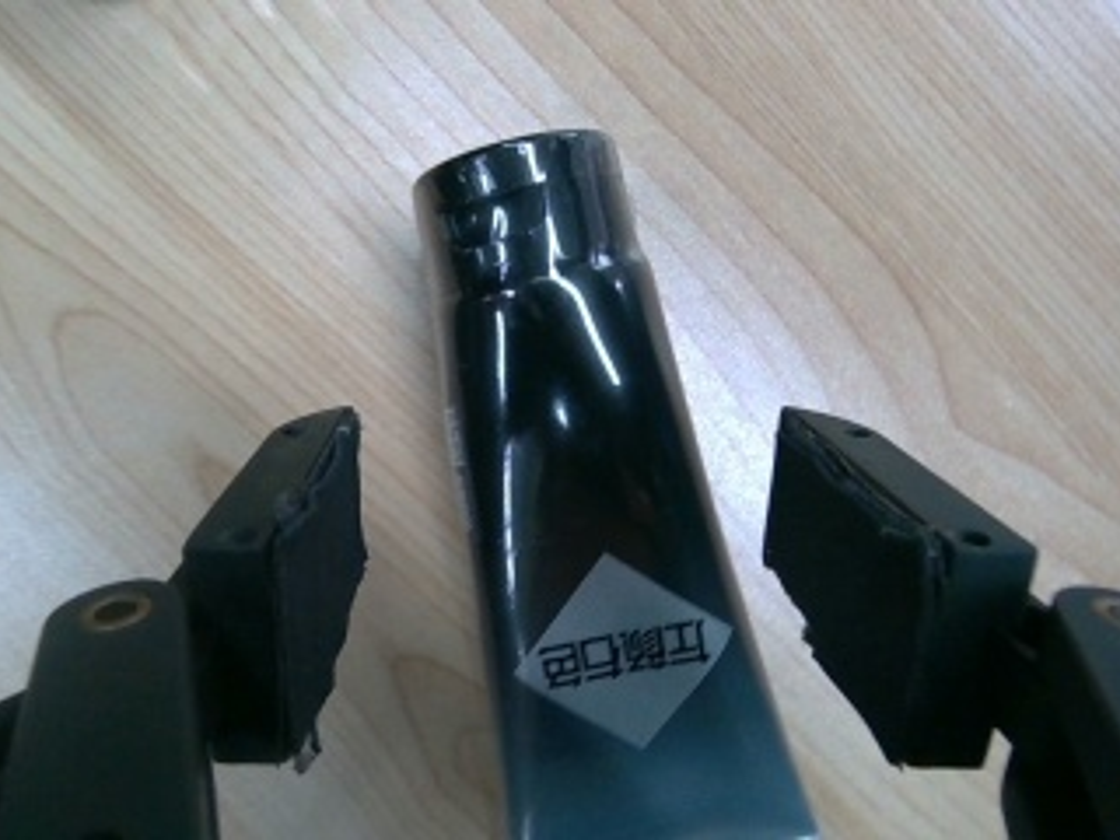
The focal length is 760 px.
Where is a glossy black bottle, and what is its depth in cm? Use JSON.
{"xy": [642, 761], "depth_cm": 13.8}
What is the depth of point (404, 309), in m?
0.160
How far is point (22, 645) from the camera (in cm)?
15.3
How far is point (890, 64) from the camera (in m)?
0.166
